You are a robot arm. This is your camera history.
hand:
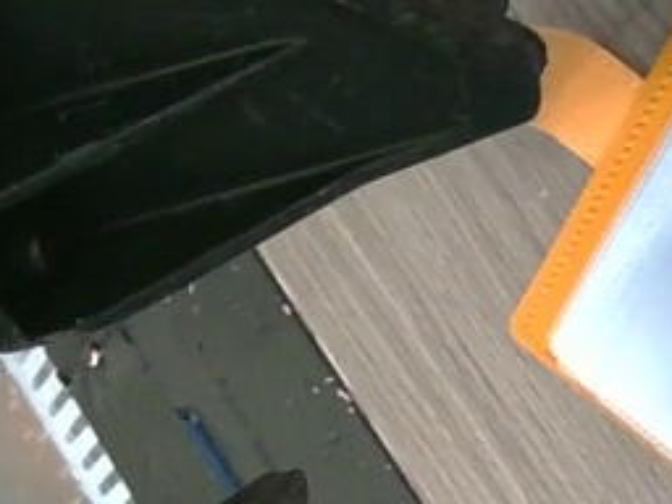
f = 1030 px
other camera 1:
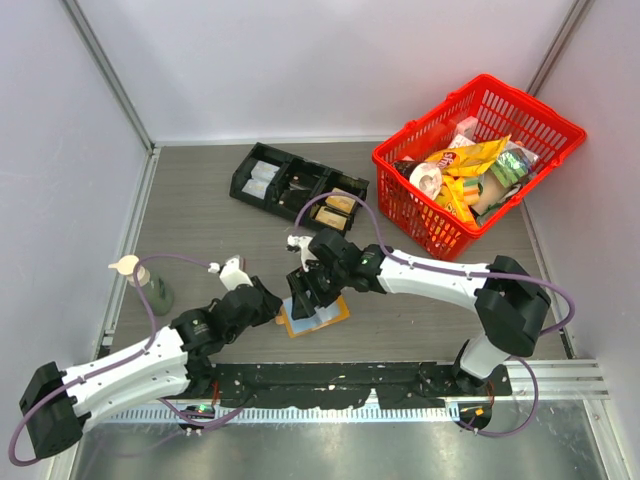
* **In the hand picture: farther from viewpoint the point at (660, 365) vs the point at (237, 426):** point at (237, 426)
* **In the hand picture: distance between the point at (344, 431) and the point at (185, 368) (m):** 0.061
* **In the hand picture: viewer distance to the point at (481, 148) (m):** 0.235
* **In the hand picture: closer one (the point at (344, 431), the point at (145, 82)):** point at (145, 82)
